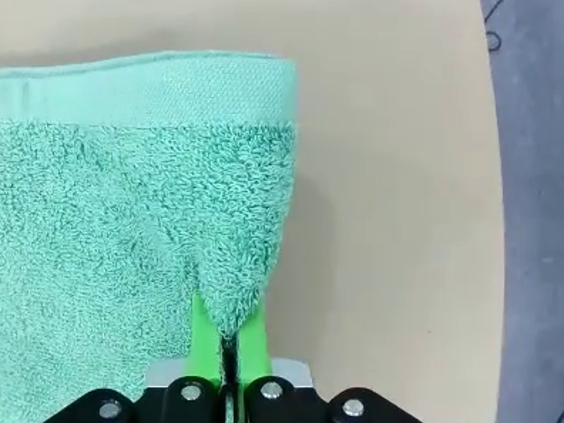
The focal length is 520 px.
1. Using depth, how far is the mint green towel at column 98, row 234 from the point at column 302, row 396? (in millimeters) No need to be exact. Tell me briefly.
It's about 90 mm.
2. depth check: the point at column 281, row 86 vs the mint green towel at column 98, row 234, which is farther
Answer in a sentence.
The more distant is the mint green towel at column 98, row 234.
3. From the camera, how far is the point at column 57, row 16? (in millimeters) No need to be exact. Tell me briefly.
Depth: 200 mm.
